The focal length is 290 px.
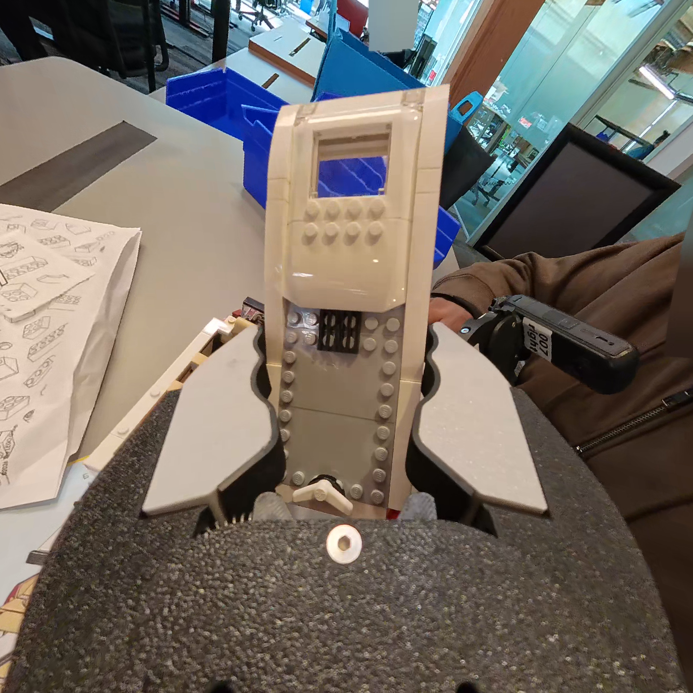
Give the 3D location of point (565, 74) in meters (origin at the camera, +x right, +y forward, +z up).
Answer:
(2.342, 3.116, 2.919)

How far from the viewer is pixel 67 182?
31.8 centimetres

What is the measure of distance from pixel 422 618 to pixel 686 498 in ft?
1.142

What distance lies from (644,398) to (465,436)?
0.348 m

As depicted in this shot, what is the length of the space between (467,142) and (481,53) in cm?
81.6

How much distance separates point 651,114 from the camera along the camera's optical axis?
270.7cm

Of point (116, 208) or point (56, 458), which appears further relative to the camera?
point (116, 208)

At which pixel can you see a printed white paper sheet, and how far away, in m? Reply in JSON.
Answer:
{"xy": [45, 300], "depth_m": 0.222}

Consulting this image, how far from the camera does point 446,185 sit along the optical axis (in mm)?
875

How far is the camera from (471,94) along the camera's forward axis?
0.877 meters

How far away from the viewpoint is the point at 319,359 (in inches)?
4.48

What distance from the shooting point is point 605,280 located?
0.363 m

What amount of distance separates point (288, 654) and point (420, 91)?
149mm

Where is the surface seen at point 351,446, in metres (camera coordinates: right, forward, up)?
(0.002, 0.112, -0.038)

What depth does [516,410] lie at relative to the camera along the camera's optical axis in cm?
8.1

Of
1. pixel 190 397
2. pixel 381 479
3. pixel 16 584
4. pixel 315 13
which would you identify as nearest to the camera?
pixel 190 397

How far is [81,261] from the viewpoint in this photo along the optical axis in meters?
0.252

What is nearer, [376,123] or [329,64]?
[376,123]
